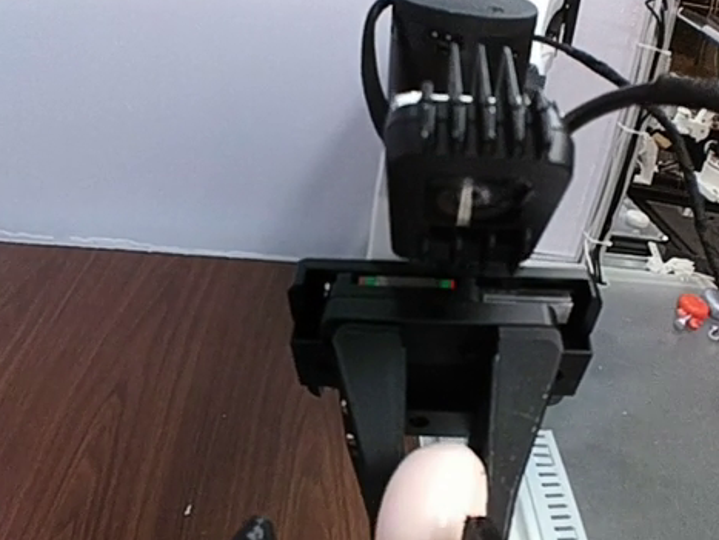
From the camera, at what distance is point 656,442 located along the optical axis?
438mm

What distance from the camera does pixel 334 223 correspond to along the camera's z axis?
2.289 feet

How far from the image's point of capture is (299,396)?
1.533 feet

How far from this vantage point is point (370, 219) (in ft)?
2.277

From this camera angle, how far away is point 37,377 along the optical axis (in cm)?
44.0

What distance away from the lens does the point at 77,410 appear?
417 millimetres

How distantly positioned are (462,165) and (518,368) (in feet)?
0.230

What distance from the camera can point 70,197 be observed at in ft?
2.211

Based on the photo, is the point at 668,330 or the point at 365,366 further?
the point at 668,330

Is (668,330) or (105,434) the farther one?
(668,330)

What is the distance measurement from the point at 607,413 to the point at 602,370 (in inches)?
2.73

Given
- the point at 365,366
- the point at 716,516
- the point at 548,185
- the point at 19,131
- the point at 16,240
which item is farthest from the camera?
the point at 16,240

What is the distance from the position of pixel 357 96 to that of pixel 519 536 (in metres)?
0.505

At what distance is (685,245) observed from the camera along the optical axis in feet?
2.794

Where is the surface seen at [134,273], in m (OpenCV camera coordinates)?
(-0.280, 0.004, 0.606)

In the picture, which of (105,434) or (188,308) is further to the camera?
(188,308)

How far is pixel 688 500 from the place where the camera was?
37.6 cm

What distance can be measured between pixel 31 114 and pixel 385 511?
734 millimetres

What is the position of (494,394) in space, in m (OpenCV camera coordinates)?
(0.036, 0.033, 0.133)

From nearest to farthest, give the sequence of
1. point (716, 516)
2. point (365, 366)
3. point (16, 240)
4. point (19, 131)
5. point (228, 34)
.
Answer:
point (365, 366) < point (716, 516) < point (228, 34) < point (19, 131) < point (16, 240)

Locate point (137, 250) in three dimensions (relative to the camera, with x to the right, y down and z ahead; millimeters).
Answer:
(-315, -29, 692)

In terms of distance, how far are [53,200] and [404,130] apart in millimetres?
753

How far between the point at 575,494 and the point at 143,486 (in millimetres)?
356
